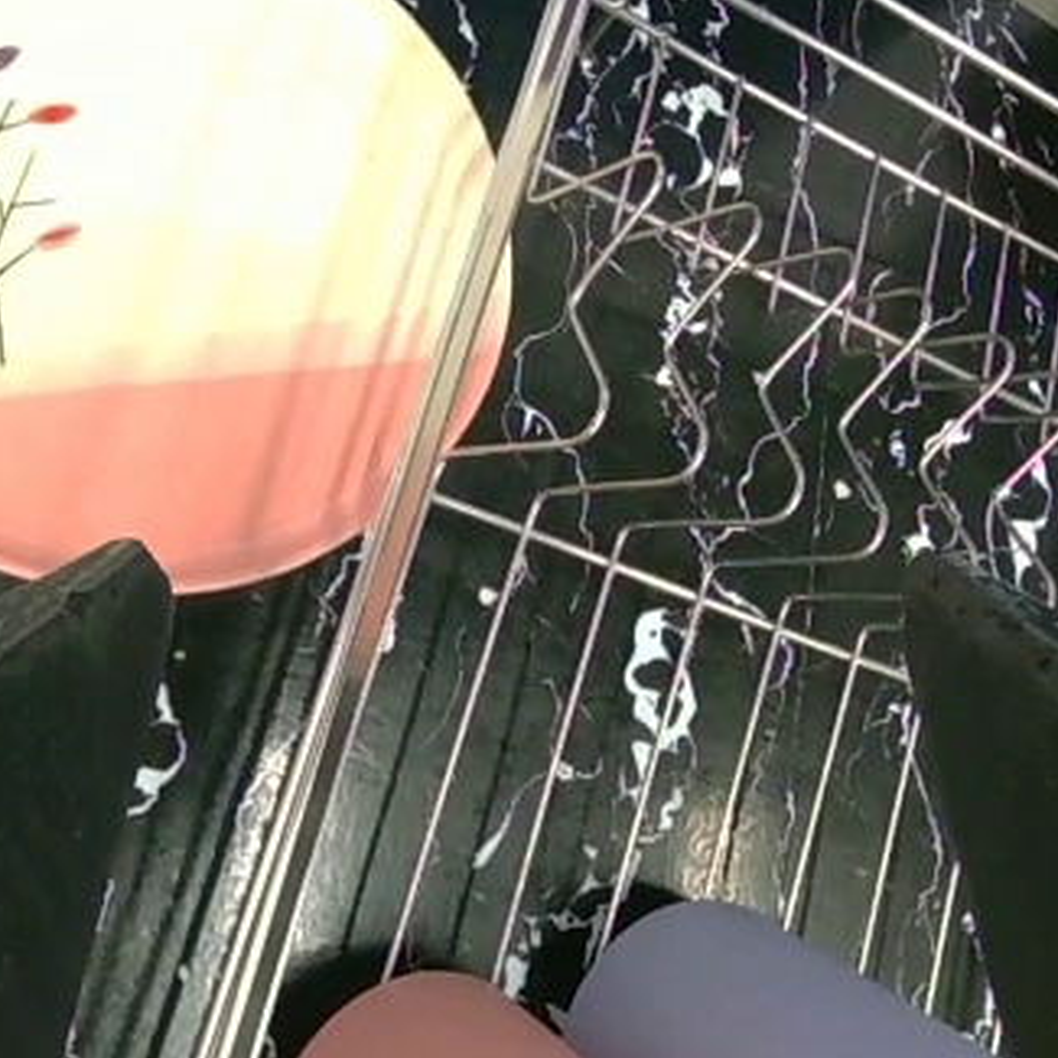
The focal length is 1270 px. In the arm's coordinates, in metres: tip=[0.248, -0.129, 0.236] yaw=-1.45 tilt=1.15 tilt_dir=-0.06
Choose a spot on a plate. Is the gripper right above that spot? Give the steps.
Plate: at (99, 190)
Where the gripper would land: (235, 677)
Offset right in the image ≈ -0.051 m
Offset up in the image ≈ 0.130 m
Image right, in the arm's axes = (cos(yaw), sin(yaw)) = (cos(-1.45), sin(-1.45)) = (0.121, -0.993)
Image up, in the arm's axes = (-sin(yaw), cos(yaw)) = (0.993, 0.121)
Move = offset right · image right + offset up · image up = -0.051 · (0.121, -0.993) + 0.130 · (0.993, 0.121) = (0.123, 0.066) m
New position = tip + move = (0.248, -0.129) + (0.123, 0.066) = (0.371, -0.063) m
Length of the move = √(0.123² + 0.066²) = 0.140 m
Lined up (within 0.02 m)? 0.140 ≥ 0.02, so no
